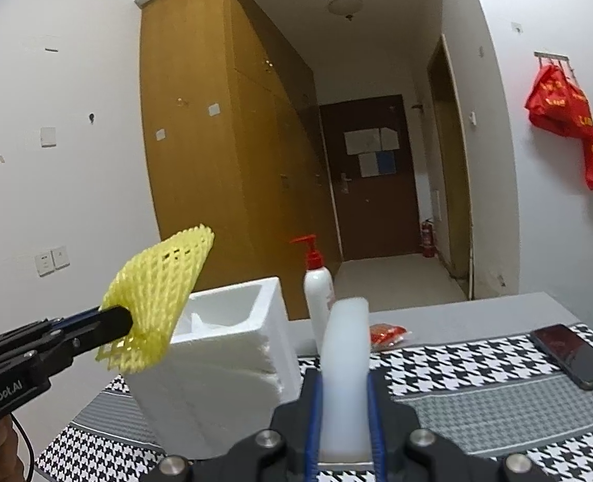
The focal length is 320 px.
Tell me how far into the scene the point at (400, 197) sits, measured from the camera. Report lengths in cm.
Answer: 380.2 centimetres.
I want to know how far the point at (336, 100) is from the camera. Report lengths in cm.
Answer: 378.0 centimetres.
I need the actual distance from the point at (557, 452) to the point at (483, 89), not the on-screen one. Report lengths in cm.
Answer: 167.1 centimetres.
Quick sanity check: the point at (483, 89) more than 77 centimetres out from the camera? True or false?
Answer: True.
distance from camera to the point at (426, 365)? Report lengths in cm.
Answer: 41.0 centimetres.
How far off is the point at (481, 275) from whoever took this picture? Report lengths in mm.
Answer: 1814 millimetres.
